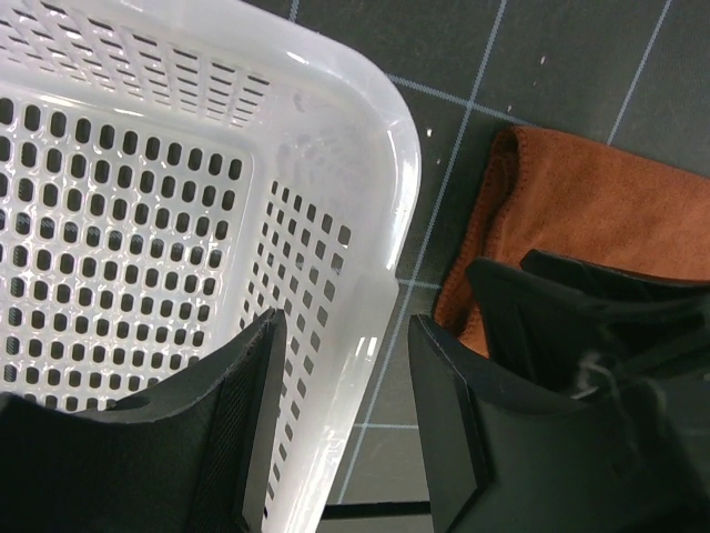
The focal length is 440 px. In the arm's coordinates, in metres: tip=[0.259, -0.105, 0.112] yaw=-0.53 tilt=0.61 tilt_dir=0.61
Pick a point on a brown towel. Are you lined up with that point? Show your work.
Brown towel: pixel (560, 193)
Spot straight below the gripper: (346, 322)
Gap right in the image ≈ 0.159 m
Gap up in the image ≈ 0.024 m
Image right, in the arm's axes = (cos(yaw), sin(yaw)) = (cos(-0.53), sin(-0.53)) = (0.863, -0.506)
Image up, in the arm's axes = (-sin(yaw), cos(yaw)) = (0.506, 0.863)
Move = gap right × image right + gap up × image up = 0.159 × (0.863, -0.506) + 0.024 × (0.506, 0.863) = (0.149, -0.060) m
Target = tip + move = (0.259, -0.105) + (0.149, -0.060) = (0.408, -0.165) m
Length of the move = √(0.149² + (-0.060)²) = 0.161 m
Lined up (within 0.02 m)? 0.161 ≥ 0.02, so no
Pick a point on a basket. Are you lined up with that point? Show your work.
Basket: pixel (211, 163)
Spot straight below the gripper: (346, 322)
Gap right in the image ≈ -0.040 m
Gap up in the image ≈ 0.045 m
Image right, in the arm's axes = (cos(yaw), sin(yaw)) = (cos(-0.53), sin(-0.53)) = (0.863, -0.506)
Image up, in the arm's axes = (-sin(yaw), cos(yaw)) = (0.506, 0.863)
Move = gap right × image right + gap up × image up = -0.040 × (0.863, -0.506) + 0.045 × (0.506, 0.863) = (-0.012, 0.059) m
Target = tip + move = (0.259, -0.105) + (-0.012, 0.059) = (0.247, -0.046) m
Length of the move = √((-0.012)² + 0.059²) = 0.060 m
Lined up (within 0.02 m)? 0.060 ≥ 0.02, so no
